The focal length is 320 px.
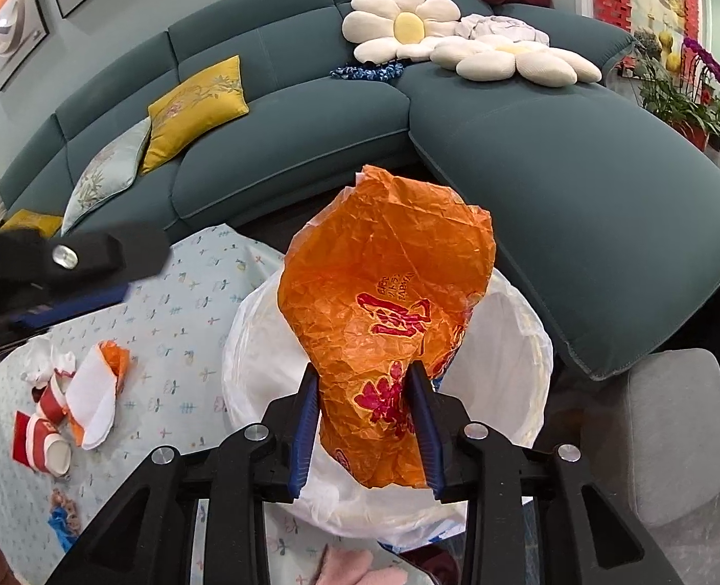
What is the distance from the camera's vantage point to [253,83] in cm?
97.6

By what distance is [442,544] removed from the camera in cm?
43.3

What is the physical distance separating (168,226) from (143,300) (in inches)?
19.50

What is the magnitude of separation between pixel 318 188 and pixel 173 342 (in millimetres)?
647

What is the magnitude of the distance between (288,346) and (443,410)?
24.0 cm

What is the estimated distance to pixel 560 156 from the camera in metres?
0.419

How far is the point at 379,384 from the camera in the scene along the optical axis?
10.4cm

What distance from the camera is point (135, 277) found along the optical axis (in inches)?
3.01

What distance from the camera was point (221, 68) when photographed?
87.0 cm

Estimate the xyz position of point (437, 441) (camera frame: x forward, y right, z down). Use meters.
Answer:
(0.075, 0.020, 0.039)

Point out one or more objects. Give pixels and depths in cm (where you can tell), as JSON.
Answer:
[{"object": "grey stool", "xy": [668, 431]}, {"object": "crumpled orange wrapper", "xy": [387, 299], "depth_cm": 12.2}, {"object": "white bag", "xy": [509, 359], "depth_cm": 25.2}]

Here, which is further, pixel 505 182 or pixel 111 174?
pixel 111 174

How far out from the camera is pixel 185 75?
0.929m

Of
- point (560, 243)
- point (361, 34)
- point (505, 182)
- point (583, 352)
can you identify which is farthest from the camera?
point (361, 34)

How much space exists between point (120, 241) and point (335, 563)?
298mm

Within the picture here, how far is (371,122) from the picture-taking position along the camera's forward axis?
0.739 metres

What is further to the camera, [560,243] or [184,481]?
[560,243]

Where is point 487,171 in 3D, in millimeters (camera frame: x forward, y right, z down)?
(490, 220, -209)
